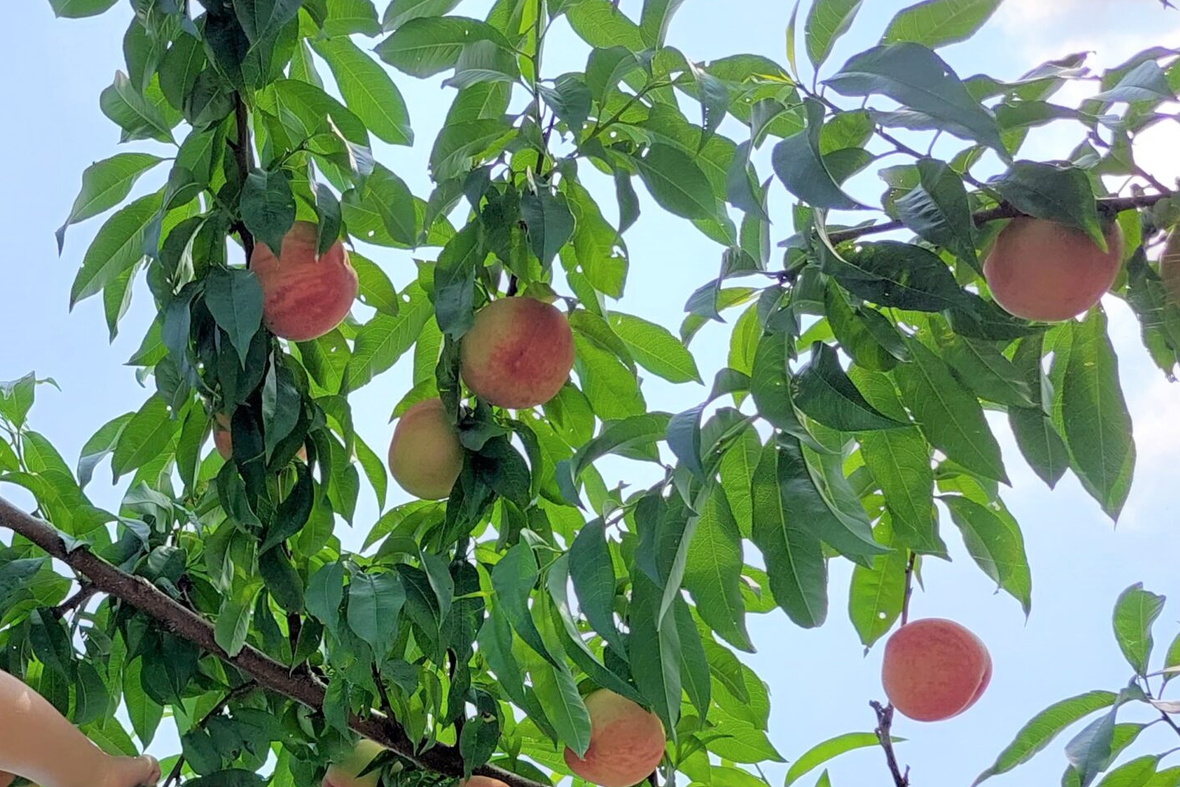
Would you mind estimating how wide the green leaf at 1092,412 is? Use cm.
My estimate is 4.0 centimeters.

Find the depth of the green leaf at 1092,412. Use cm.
It's roughly 127.0 centimeters from the lens.

